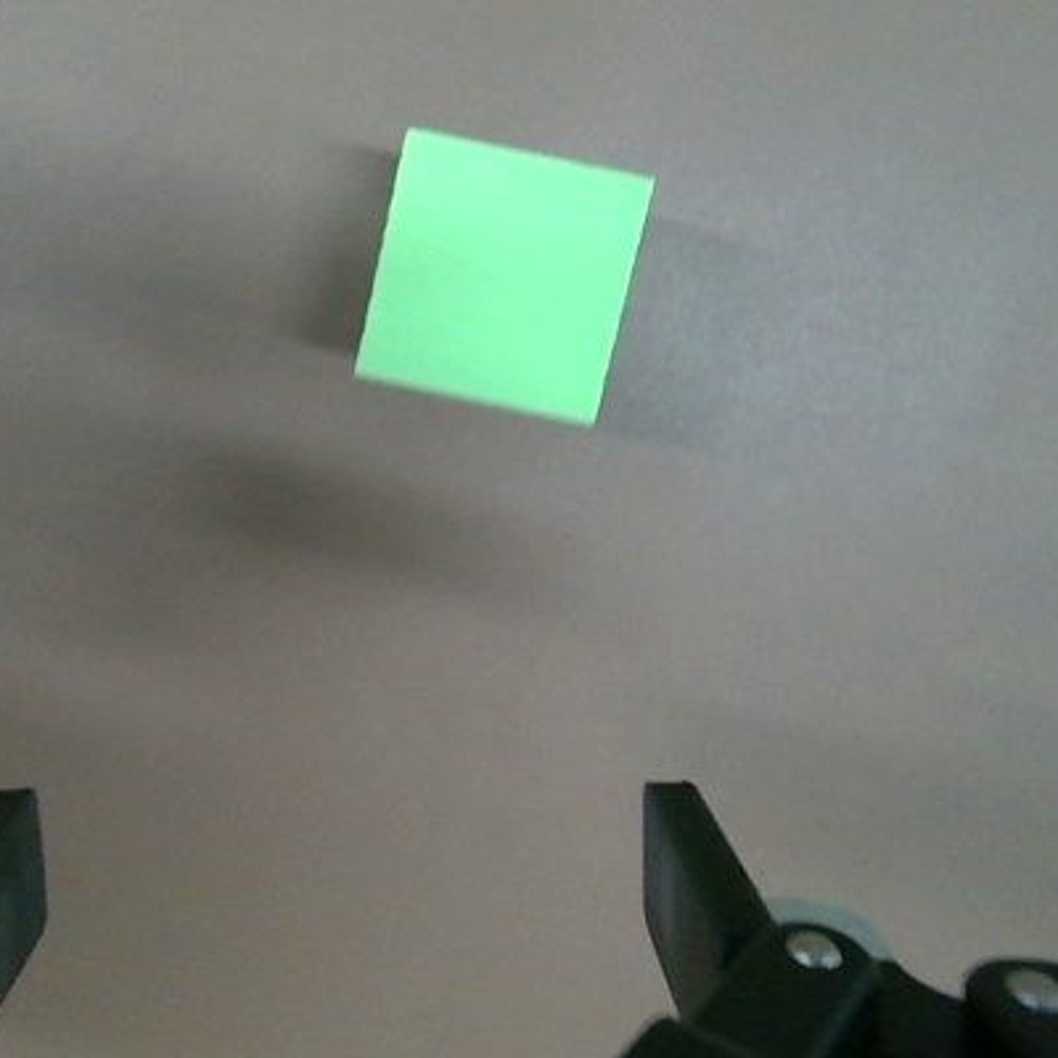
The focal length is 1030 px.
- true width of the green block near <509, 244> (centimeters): 6
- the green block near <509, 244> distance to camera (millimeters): 246
